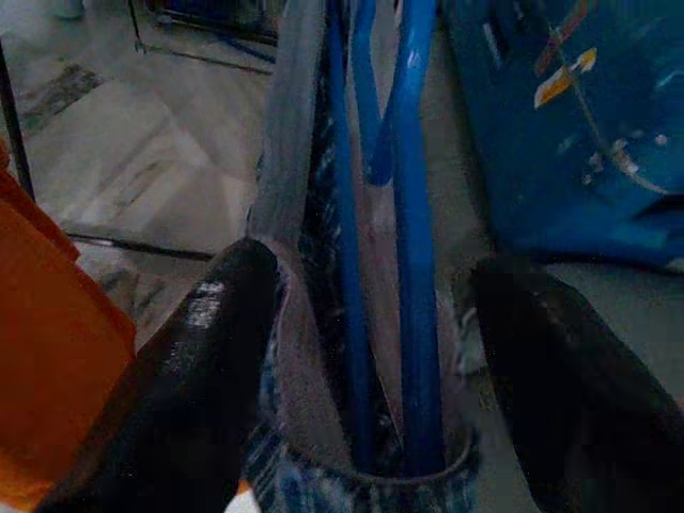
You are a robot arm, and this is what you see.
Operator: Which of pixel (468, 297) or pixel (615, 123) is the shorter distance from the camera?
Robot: Pixel (468, 297).
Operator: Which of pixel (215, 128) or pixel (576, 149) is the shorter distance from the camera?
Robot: Pixel (576, 149).
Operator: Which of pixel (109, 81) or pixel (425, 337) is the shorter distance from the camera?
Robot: Pixel (425, 337).
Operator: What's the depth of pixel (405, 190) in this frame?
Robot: Around 9.2 cm.
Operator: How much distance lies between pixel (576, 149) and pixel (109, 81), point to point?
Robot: Around 108.7 cm.
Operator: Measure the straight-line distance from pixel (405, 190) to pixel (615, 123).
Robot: Around 30.5 cm.
